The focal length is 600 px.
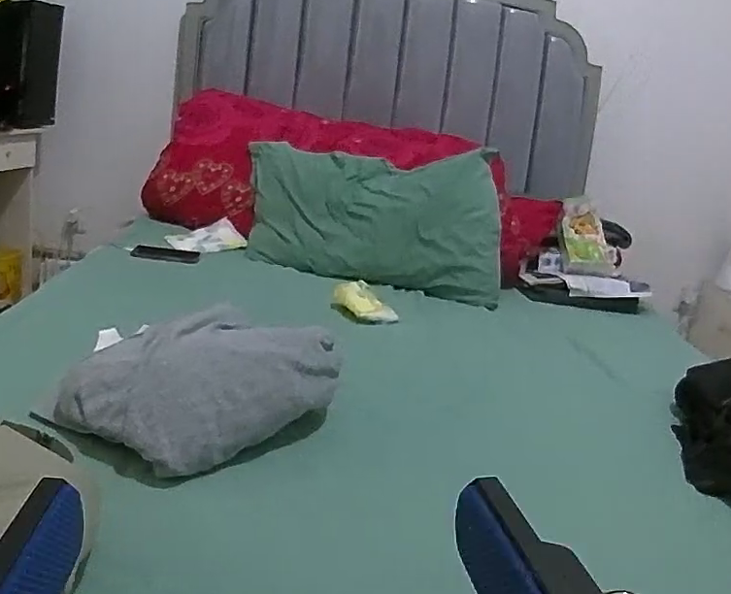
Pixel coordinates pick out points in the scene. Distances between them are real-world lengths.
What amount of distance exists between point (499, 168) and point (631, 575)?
1286mm

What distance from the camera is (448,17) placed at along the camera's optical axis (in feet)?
5.969

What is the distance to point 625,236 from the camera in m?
1.677

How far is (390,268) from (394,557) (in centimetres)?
87.3

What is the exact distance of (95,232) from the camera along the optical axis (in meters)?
1.995

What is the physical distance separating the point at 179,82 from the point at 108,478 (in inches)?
64.06

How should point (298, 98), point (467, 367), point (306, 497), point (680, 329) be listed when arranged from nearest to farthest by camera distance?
1. point (306, 497)
2. point (467, 367)
3. point (298, 98)
4. point (680, 329)

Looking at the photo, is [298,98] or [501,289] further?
[298,98]

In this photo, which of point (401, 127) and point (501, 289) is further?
point (401, 127)

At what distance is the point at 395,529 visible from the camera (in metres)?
0.557

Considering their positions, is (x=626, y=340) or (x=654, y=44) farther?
(x=654, y=44)

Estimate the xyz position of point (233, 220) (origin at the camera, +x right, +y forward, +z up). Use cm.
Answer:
(-33.9, 152.0, 20.0)

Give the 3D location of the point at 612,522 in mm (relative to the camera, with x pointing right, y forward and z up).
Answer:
(292, 614, -252)

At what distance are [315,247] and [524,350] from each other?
545 millimetres

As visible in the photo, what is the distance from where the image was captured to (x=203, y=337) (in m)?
0.660

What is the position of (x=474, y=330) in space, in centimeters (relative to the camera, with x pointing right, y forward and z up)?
(21.4, 116.1, -6.4)

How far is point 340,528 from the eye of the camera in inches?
21.53

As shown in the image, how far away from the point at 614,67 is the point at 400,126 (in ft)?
2.780

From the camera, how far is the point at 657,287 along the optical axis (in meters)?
2.222

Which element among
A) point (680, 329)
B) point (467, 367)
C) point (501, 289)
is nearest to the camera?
point (467, 367)

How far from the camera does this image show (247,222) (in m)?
1.522

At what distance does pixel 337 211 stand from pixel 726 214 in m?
1.737

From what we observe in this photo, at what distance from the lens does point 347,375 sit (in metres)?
0.886
